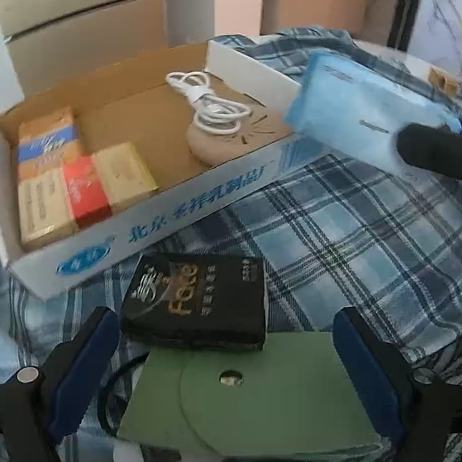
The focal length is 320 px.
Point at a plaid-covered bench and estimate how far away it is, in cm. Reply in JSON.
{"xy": [355, 228], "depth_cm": 19.9}
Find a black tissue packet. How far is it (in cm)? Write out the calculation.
Pixel: (198, 299)
Endpoints: (123, 299), (265, 303)
Size in pixels = sqrt((265 - 123)^2 + (303 - 299)^2) = 142 px
Actual size ≈ 6.4 cm
Depth = focal length * actual size / size in pixels = 320 * 6.4 / 142 = 14.4 cm
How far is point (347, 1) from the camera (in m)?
1.31
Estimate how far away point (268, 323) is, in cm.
15.9
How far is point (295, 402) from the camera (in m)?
0.10
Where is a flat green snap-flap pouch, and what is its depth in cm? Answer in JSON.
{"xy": [252, 397], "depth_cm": 10.9}
